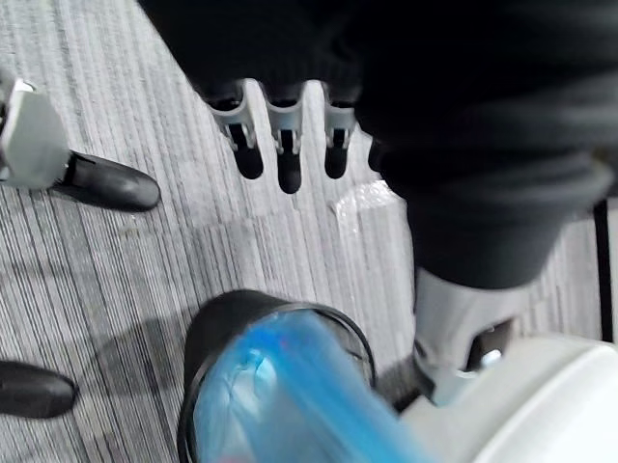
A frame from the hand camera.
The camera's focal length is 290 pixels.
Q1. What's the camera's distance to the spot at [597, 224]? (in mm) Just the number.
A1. 1207

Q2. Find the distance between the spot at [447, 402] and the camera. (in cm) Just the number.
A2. 8.8

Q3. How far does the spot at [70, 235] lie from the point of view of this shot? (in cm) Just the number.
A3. 39.2

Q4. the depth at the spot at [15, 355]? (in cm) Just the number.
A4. 36.3

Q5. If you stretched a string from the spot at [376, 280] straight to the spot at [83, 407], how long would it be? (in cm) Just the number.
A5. 53.6

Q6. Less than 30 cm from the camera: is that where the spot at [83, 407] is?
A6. no

